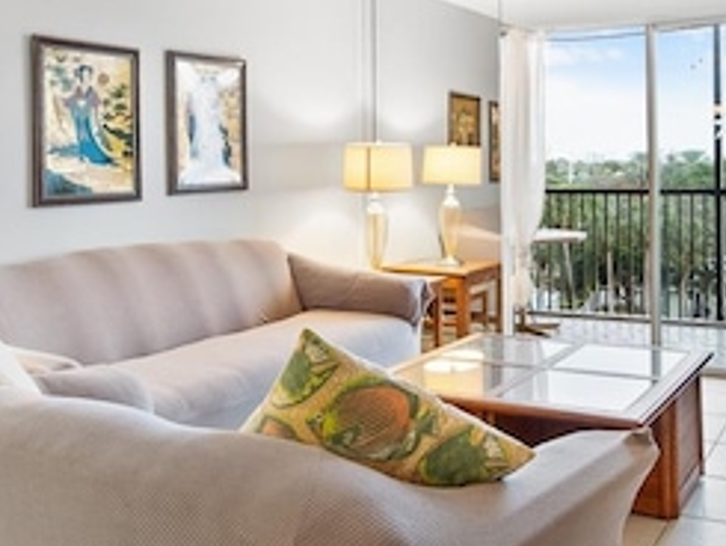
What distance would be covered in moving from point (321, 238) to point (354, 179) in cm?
43

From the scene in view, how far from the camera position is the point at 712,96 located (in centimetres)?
466

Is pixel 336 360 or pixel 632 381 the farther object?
pixel 632 381

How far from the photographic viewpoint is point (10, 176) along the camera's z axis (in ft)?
11.6

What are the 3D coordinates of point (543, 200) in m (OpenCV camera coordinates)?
(1.19, -0.48, 5.43)

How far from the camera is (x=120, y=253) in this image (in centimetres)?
375

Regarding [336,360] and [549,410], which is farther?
[549,410]

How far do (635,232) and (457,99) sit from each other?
5.55 ft

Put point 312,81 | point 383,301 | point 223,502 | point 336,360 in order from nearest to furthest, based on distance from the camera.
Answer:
point 223,502, point 336,360, point 383,301, point 312,81

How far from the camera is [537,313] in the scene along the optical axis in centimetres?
566

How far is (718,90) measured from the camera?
464cm

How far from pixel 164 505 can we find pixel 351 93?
4.34 meters

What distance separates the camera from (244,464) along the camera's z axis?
3.83 feet

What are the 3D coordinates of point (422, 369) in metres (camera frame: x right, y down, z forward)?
(0.24, 0.35, 3.31)

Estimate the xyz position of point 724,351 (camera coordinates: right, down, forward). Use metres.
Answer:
(2.13, 0.46, 4.86)

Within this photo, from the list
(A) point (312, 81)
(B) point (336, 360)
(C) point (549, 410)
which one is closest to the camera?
(B) point (336, 360)

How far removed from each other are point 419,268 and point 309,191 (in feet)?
2.59

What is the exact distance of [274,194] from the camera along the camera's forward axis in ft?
15.6

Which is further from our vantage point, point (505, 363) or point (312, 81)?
point (312, 81)

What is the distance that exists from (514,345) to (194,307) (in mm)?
1375

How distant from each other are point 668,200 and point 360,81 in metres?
2.04

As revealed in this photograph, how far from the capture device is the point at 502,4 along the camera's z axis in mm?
5531

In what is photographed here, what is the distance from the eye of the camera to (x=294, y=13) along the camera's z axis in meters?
4.79
